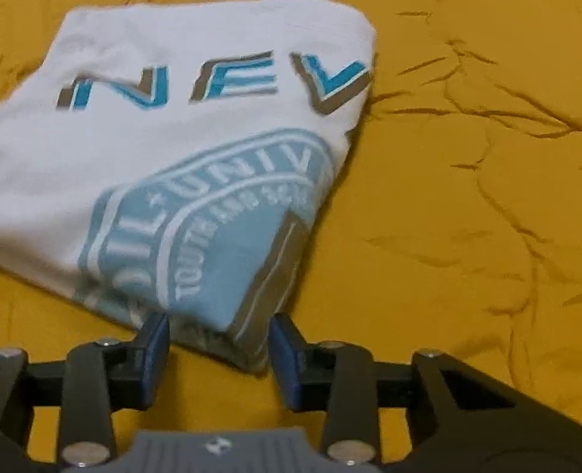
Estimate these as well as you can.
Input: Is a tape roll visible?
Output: no
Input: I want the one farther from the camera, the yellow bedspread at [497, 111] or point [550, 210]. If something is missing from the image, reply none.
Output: the yellow bedspread at [497, 111]
